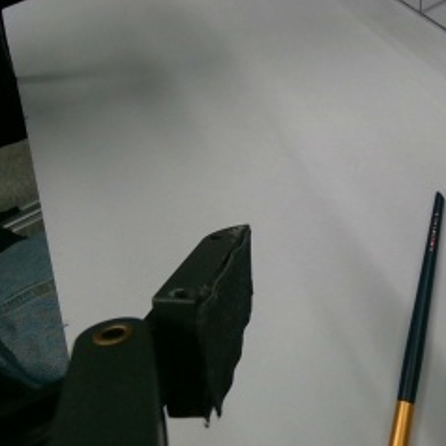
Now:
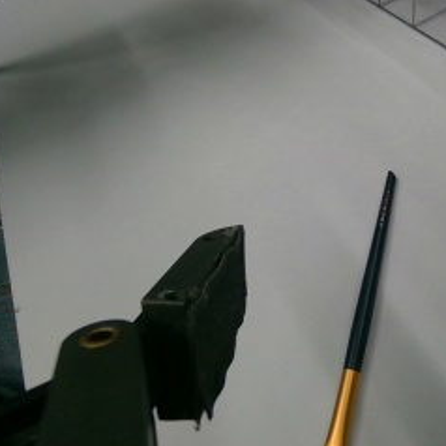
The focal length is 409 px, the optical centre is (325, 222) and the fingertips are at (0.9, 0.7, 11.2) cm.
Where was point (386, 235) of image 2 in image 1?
[436, 261]
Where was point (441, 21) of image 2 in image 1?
out of view
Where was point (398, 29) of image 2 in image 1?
[441, 38]
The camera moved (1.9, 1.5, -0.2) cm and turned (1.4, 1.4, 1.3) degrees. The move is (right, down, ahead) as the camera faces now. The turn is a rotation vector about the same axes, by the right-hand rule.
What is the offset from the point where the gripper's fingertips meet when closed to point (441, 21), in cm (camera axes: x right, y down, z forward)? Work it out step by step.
Same point in image 1: out of view, so can't triangulate
Depth by eye ≈ 29.2 cm
Right of the camera ≈ 8.3 cm
Down from the camera ≈ -14.5 cm
From the fingertips = (right, down, depth) - fingertips = (8.3, -14.5, 29.2) - (0.9, 0.7, 11.2) = (7.4, -15.2, 18.0) cm
Is that point where the fingertips would close? no
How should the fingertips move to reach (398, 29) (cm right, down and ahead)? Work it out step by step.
Same point in image 1: (441, 38)
Lens distortion: small
With the camera's turn undone = (441, 38) rotated by (-1.4, -1.4, -1.3) degrees = (425, 49)
Parallax in x = 425 - 398 = 27 px
Pixels from centre = 425 - 325 = 100 px
Depth = (focal length × move right - pixels from centre × move ahead) / parallax = (409 × 1.9 - 100 × (-0.2)) / 27 = (777.1 - (-20)) / 27 = 797.1 / 27 = 29.5 cm
Right of the camera ≈ 5.3 cm
Down from the camera ≈ -14.1 cm
From the fingertips = (right, down, depth) - fingertips = (5.3, -14.1, 29.5) - (0.9, 0.7, 11.2) = (4.4, -14.8, 18.3) cm
Is that point where the fingertips would close? no
